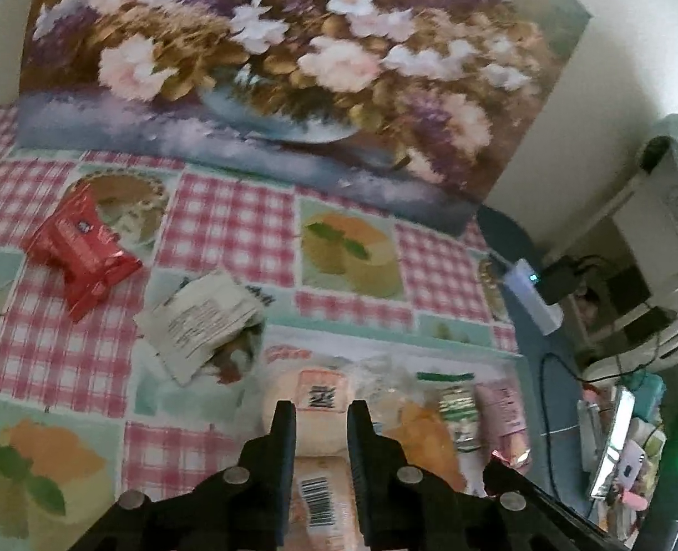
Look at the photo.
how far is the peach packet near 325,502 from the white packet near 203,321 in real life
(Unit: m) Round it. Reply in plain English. The white packet near 203,321 and the peach packet near 325,502 are 0.15 m apart.
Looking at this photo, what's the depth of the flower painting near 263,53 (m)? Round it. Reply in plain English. The flower painting near 263,53 lies at roughly 0.27 m from the camera.
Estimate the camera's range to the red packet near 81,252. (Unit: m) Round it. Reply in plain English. The distance from the camera to the red packet near 81,252 is 0.18 m.
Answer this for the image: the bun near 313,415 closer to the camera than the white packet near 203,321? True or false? true
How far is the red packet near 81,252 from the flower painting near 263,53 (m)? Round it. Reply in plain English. The 3D distance between the red packet near 81,252 and the flower painting near 263,53 comes to 0.24 m.
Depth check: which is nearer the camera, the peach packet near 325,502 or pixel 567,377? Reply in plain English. Measured from the camera, the closer of the peach packet near 325,502 and pixel 567,377 is the peach packet near 325,502.
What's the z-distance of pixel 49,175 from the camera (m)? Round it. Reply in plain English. In this image, the depth of pixel 49,175 is roughly 0.25 m.
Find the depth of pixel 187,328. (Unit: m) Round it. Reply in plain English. In this image, the depth of pixel 187,328 is roughly 0.22 m.
